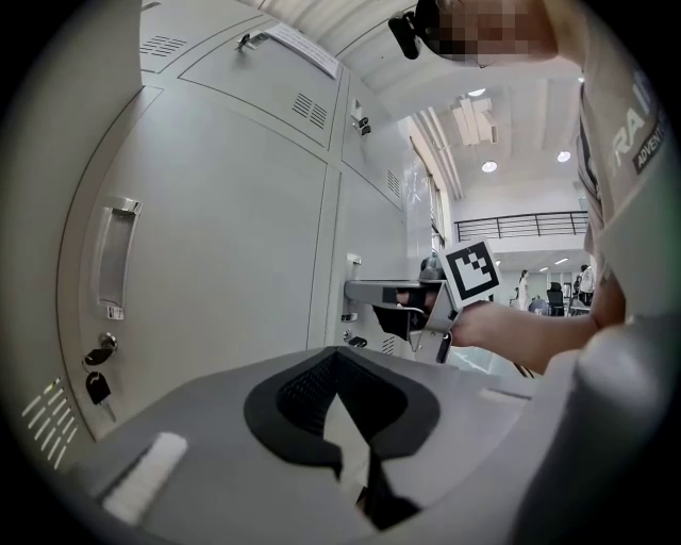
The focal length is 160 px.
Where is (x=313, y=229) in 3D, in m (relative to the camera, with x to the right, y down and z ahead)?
(-0.035, -0.059, 0.223)

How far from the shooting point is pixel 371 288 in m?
0.20

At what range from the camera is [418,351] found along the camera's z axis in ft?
0.59

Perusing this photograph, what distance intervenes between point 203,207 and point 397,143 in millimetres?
643

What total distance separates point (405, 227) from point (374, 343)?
0.35m

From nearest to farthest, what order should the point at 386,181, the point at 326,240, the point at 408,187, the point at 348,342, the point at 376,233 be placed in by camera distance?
1. the point at 326,240
2. the point at 348,342
3. the point at 376,233
4. the point at 386,181
5. the point at 408,187

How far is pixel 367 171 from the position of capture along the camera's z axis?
32.6 centimetres

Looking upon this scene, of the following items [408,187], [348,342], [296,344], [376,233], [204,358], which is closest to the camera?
[204,358]

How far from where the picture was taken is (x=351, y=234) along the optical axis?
0.918 feet

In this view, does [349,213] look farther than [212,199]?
Yes

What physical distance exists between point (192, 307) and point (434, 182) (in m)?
6.58

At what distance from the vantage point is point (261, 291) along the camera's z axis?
17.0cm

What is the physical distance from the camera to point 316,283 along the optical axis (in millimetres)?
225

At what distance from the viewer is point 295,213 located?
0.20 meters

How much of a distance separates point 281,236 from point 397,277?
318mm

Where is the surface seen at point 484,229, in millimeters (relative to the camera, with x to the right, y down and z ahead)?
(5453, -1531, 4649)

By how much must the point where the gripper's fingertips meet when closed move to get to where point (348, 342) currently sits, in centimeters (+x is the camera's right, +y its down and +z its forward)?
(1.0, 7.2, 15.7)

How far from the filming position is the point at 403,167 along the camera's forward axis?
51.0 cm

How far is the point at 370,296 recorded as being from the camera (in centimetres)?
20.4

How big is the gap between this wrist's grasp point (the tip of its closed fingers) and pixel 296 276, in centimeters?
12.0

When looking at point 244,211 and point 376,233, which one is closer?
point 244,211

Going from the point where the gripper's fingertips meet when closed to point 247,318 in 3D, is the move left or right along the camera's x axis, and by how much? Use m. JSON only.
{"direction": "left", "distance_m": 0.107}

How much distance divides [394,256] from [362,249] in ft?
0.45

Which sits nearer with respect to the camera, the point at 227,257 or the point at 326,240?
the point at 227,257

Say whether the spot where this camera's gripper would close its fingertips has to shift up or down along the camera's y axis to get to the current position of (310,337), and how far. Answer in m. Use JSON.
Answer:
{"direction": "down", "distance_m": 0.042}

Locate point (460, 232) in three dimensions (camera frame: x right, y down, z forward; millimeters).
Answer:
(4812, -1496, 5349)

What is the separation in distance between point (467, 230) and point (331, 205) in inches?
281.91
